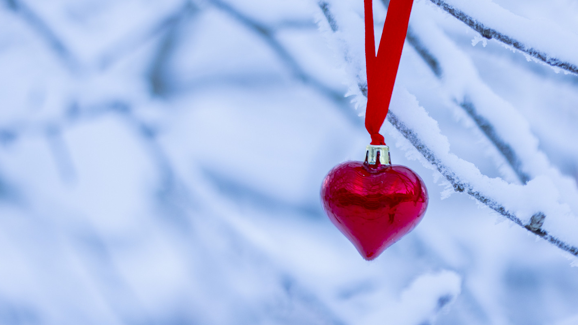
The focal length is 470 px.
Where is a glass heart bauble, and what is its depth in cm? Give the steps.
Position in the image: (373, 204)
Endpoints: (321, 195), (425, 211)
Size in the image = √((425 − 321)² + (211 − 195)²) = 105 px
Real size ≈ 5.3 cm
Distance = focal length × real size / size in the image = 470 × 5.3 / 105 = 23.7 cm
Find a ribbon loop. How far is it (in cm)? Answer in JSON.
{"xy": [391, 25], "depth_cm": 22.3}
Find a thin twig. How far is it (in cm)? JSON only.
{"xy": [467, 187], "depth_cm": 21.5}
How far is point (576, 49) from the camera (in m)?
0.20
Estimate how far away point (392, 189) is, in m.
0.23
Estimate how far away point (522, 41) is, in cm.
20.5
